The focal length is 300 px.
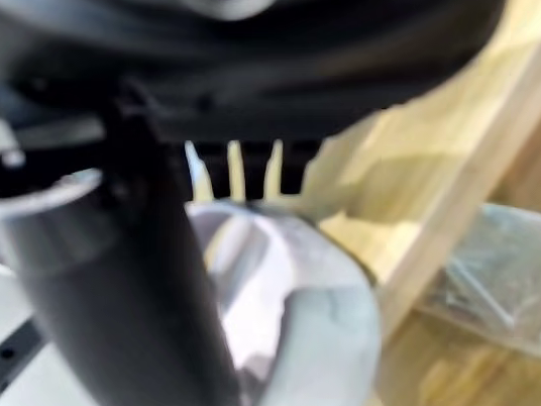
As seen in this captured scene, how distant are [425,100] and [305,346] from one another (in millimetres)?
120

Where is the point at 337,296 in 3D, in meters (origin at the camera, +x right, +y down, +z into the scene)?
(0.024, 0.034, 0.112)

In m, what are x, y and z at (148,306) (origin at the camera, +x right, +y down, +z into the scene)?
(-0.024, 0.020, 0.058)

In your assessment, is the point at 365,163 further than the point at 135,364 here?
Yes

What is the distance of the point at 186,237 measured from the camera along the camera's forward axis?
6.0 cm

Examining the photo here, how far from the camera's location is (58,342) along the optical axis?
0.062m

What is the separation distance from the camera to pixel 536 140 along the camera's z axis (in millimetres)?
228

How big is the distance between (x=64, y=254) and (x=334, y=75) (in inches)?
2.07

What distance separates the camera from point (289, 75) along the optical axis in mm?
49

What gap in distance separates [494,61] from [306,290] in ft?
0.360

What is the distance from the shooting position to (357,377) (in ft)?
0.329

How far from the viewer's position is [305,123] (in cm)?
6.3

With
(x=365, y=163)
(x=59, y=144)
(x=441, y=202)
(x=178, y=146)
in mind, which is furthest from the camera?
(x=365, y=163)

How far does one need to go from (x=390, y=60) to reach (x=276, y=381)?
9.4 centimetres

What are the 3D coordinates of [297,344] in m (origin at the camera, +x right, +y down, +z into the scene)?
(0.009, 0.046, 0.100)

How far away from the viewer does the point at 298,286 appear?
0.110m

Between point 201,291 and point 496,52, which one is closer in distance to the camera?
point 201,291

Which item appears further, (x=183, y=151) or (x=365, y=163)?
(x=365, y=163)

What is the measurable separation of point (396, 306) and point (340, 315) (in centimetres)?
3.5

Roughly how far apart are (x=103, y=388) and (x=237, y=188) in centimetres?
10.3

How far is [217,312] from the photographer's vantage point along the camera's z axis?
0.256ft

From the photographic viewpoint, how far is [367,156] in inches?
6.47

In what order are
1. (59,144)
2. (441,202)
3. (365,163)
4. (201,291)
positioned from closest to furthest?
(59,144), (201,291), (441,202), (365,163)
